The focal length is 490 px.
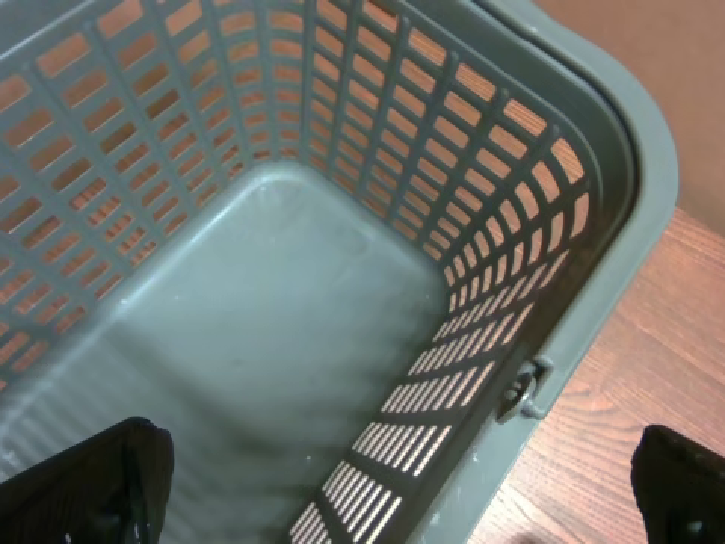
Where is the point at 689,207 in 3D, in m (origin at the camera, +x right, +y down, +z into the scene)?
(0.384, -0.075, 0.546)

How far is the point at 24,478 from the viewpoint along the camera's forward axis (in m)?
0.07

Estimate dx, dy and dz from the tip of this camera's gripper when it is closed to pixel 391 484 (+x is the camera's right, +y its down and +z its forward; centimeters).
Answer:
(0.9, 7.1, 14.6)

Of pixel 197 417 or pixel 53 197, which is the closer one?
pixel 53 197

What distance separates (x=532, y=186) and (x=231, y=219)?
28.4 cm

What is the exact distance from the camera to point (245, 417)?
41.2 centimetres

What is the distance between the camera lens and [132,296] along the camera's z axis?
42.8 centimetres

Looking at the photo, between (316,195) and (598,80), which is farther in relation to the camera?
(316,195)

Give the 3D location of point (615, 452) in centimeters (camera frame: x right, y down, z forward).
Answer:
(24.0, 17.1, 44.6)

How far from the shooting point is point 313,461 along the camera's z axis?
0.40m

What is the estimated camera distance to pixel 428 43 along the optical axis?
0.29 meters

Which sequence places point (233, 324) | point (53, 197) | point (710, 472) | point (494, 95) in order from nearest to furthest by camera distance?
1. point (710, 472)
2. point (494, 95)
3. point (53, 197)
4. point (233, 324)

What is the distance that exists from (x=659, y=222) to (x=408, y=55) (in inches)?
6.64

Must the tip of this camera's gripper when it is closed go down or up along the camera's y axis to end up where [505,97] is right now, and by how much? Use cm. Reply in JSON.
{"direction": "up", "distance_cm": 12.6}

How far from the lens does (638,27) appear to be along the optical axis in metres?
0.46

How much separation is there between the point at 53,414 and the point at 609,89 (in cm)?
44.2

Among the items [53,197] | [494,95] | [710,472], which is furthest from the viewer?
[53,197]

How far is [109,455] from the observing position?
0.273ft

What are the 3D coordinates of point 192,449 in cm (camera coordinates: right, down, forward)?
(-13.5, 14.2, 40.1)

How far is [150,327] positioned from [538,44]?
1.191 ft

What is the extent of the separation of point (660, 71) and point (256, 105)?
399 millimetres

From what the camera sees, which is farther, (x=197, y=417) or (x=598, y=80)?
(x=197, y=417)

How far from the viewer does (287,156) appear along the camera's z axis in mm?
471

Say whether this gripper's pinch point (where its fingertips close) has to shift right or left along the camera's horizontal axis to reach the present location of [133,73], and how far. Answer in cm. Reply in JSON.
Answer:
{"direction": "left", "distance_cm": 14.0}

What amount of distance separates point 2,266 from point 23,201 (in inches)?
2.42

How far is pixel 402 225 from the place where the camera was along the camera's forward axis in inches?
17.70

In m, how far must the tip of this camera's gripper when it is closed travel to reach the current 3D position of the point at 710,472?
0.05
